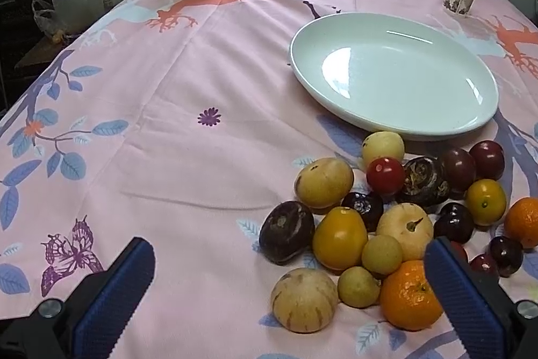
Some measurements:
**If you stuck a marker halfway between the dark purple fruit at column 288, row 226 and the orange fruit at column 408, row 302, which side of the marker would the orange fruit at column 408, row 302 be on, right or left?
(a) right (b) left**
(a)

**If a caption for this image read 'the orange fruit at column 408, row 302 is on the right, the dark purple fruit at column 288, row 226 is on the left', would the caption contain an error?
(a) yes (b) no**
(b)

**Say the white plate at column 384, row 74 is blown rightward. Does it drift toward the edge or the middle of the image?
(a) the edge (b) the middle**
(a)

